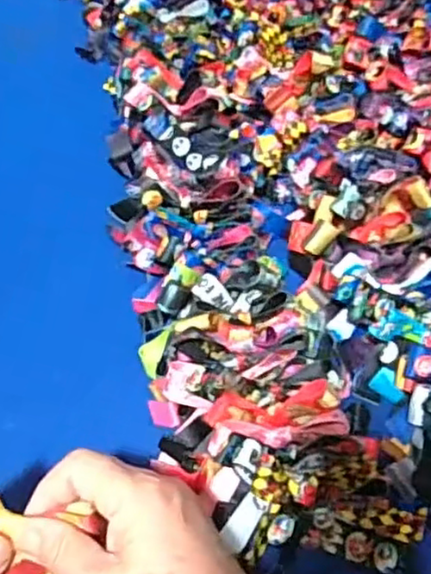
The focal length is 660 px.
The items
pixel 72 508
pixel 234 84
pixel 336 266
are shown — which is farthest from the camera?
pixel 234 84

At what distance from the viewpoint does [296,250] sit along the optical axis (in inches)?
20.00

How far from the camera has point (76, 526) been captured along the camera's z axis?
13.45 inches

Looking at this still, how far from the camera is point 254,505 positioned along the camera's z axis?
1.325ft

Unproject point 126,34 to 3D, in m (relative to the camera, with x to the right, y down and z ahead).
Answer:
(-0.083, -0.236, 0.615)

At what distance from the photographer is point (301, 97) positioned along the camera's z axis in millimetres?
587

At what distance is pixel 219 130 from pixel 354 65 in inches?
6.63

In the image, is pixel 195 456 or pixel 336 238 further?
pixel 336 238

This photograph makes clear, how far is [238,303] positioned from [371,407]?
0.12 m

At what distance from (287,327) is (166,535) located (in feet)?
0.56

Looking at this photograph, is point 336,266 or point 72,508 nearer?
point 72,508

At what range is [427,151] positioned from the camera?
547 millimetres

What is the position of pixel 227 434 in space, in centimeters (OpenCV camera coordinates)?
(0.7, 8.8, 39.8)

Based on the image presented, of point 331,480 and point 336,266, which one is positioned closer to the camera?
point 331,480

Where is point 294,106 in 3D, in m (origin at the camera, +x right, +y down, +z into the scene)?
(0.066, -0.152, 0.561)

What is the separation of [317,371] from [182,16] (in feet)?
1.32

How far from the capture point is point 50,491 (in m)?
0.35

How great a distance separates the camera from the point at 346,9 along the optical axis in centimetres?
64.7

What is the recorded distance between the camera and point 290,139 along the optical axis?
0.54 meters

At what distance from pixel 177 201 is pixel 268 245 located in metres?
0.08

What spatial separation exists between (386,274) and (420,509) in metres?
0.17

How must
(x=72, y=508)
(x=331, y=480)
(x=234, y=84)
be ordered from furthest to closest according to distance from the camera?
1. (x=234, y=84)
2. (x=331, y=480)
3. (x=72, y=508)

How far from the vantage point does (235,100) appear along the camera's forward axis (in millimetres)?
604
